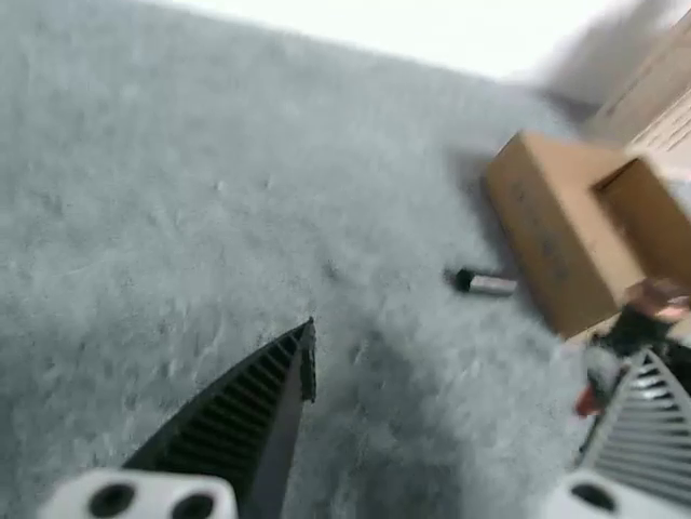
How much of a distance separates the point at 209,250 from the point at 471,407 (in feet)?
0.54

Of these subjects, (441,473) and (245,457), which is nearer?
(245,457)

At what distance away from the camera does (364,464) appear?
224 millimetres

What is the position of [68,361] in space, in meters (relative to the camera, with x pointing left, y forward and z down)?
(0.114, 0.201, 0.042)

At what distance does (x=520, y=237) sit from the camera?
0.36m

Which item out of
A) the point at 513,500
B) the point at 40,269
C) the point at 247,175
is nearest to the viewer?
the point at 40,269

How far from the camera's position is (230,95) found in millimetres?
339

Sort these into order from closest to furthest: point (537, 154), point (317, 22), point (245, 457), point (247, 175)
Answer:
1. point (245, 457)
2. point (247, 175)
3. point (537, 154)
4. point (317, 22)

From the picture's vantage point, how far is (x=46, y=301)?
0.695ft

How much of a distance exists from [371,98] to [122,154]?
21.1cm

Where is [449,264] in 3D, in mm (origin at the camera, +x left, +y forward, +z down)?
(-69, 325, 3)

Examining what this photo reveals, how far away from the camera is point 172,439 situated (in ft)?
0.28

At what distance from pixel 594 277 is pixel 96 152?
29.8 cm

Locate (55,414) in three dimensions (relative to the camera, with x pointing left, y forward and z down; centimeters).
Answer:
(11.2, 18.9, 6.0)

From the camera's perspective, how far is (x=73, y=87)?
28.9 centimetres

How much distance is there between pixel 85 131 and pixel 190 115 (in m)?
0.06

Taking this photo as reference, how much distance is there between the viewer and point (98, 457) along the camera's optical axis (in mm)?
186

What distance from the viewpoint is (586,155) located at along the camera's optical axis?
0.41m

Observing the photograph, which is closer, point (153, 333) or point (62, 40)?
point (153, 333)

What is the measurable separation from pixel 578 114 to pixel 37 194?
0.54m

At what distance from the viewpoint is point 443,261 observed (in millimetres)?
324

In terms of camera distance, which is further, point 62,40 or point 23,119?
point 62,40

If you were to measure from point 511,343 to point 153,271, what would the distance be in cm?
21.3
